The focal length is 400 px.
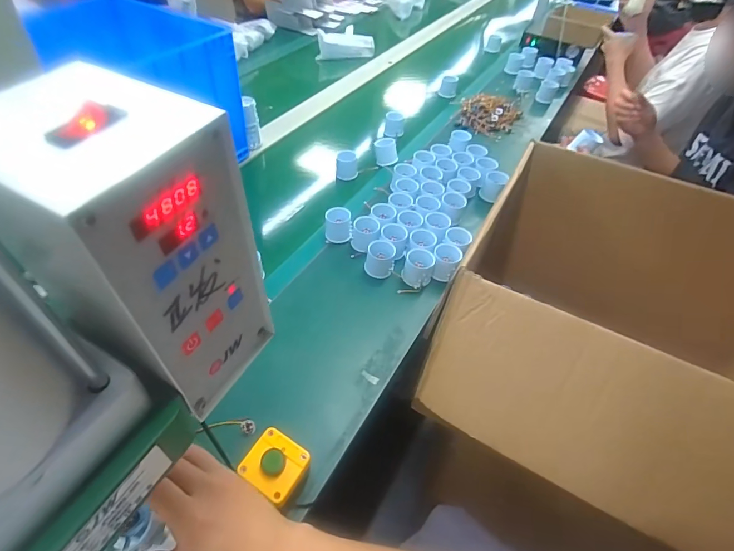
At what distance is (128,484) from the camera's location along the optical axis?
0.661ft

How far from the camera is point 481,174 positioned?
97.4 centimetres

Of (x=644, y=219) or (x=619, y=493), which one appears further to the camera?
(x=644, y=219)

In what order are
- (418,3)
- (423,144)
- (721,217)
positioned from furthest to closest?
(418,3) > (423,144) > (721,217)

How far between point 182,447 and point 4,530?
0.302 ft

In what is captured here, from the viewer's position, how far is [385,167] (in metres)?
1.044

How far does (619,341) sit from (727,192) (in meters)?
0.628

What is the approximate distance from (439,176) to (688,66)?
0.820 metres

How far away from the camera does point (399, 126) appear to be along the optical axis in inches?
46.13

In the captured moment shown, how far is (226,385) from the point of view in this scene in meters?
0.277

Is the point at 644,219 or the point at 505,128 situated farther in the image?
the point at 505,128

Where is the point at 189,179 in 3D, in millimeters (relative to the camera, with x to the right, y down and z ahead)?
(-80, -44, 177)

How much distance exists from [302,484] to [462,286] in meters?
0.336

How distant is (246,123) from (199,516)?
0.927m

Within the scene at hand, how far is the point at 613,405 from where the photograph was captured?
533 mm

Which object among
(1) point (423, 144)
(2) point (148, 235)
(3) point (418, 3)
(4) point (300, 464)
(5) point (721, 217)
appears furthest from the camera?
(3) point (418, 3)

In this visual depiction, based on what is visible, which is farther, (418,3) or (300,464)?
(418,3)

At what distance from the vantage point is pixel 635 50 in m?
1.401

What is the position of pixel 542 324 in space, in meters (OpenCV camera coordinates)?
(0.225, 0.063, 0.535)

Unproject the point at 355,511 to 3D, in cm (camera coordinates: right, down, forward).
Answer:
(-3.5, 69.1, 118.0)

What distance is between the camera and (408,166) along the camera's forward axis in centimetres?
97.4

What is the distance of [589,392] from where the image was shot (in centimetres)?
53.4

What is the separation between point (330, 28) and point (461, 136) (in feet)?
3.878
